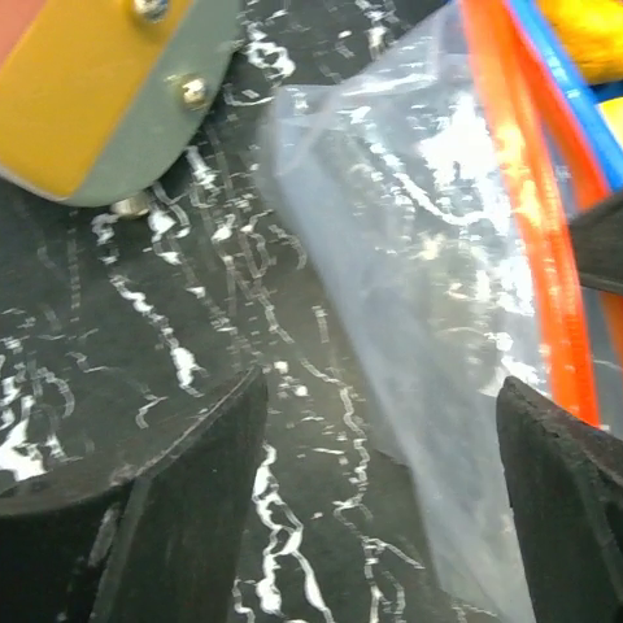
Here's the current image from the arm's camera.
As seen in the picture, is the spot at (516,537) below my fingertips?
yes
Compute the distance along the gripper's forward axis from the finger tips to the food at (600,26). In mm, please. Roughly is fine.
313 mm
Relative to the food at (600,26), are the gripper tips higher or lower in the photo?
lower
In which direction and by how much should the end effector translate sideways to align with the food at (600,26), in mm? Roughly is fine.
right: 145 mm
